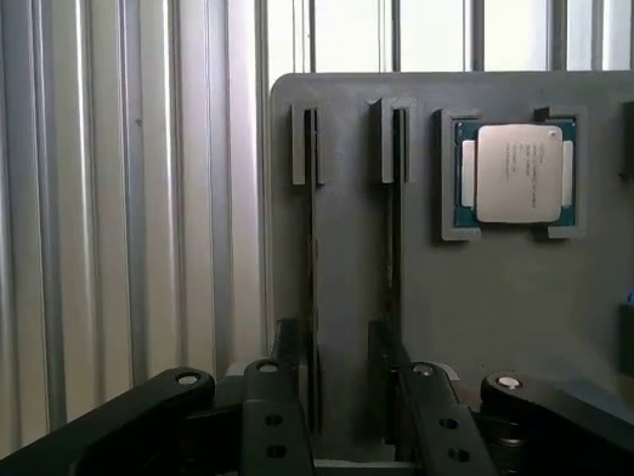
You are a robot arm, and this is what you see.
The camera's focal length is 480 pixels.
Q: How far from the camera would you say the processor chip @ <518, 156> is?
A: Depth: 20.3 centimeters.
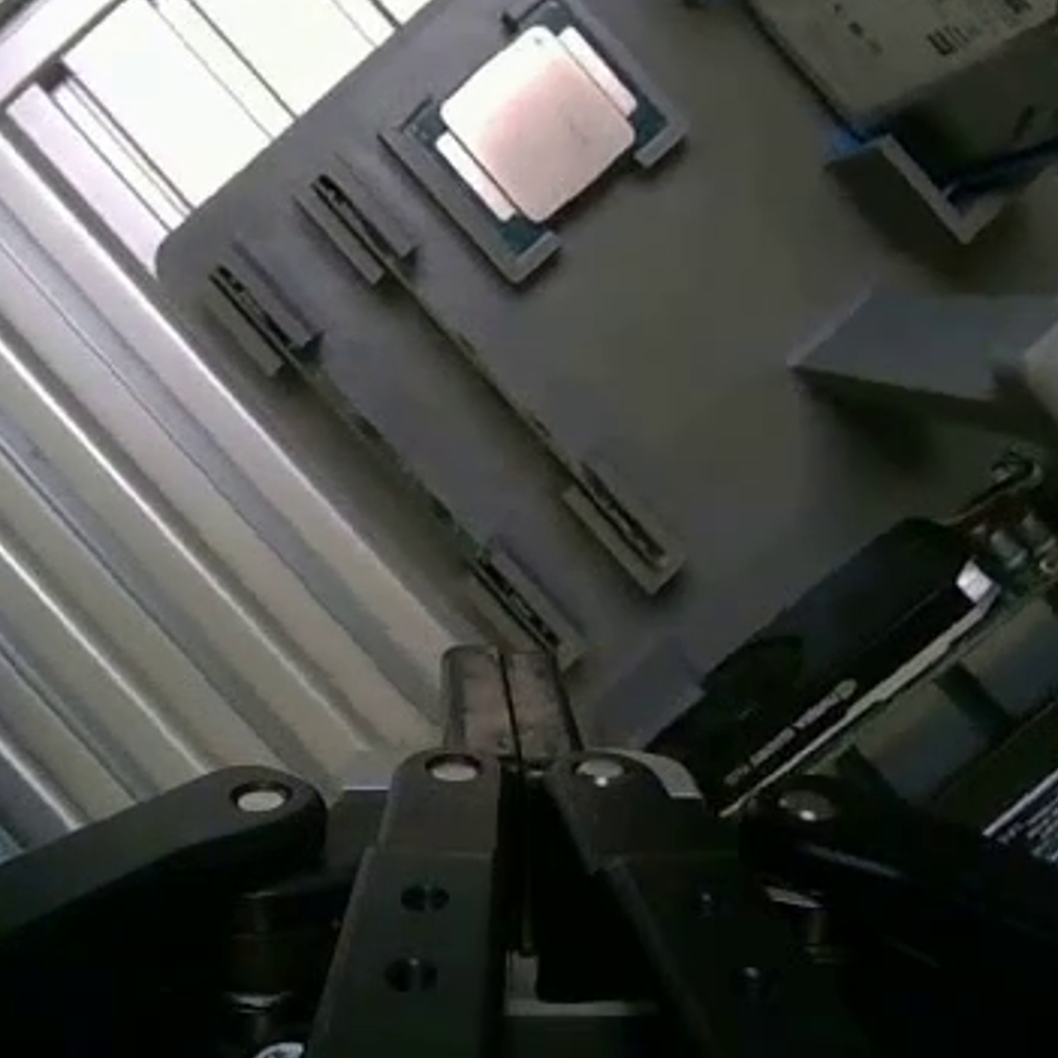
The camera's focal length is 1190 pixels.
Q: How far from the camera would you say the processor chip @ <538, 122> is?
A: Depth: 31.6 centimeters.
